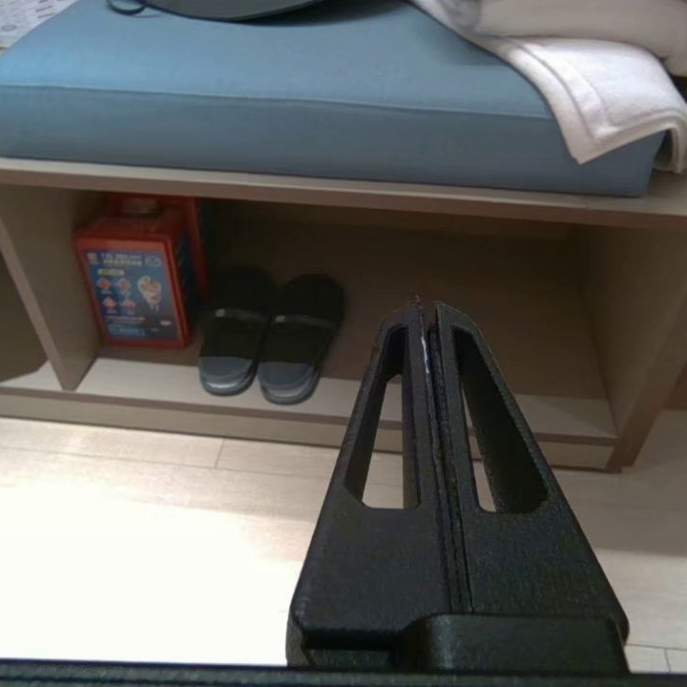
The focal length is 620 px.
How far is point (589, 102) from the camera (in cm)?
59.4
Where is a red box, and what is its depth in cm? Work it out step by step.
Position in the image: (135, 244)
Edges: (85, 278), (195, 268)
Size in pixels = √((195 − 85)² + (278 − 268)²) = 110 px
Actual size ≈ 15.5 cm
Depth = focal length × actual size ÷ size in pixels = 620 × 15.5 ÷ 110 = 87.4 cm
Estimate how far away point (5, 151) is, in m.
0.68
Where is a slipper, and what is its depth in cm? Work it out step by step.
Position in the image: (308, 313)
Edges: (269, 329), (328, 347)
Size in pixels = √((328 − 269)² + (347 − 329)²) = 62 px
Actual size ≈ 9.5 cm
Depth = focal length × actual size ÷ size in pixels = 620 × 9.5 ÷ 62 = 95.0 cm
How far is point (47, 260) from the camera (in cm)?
80.2
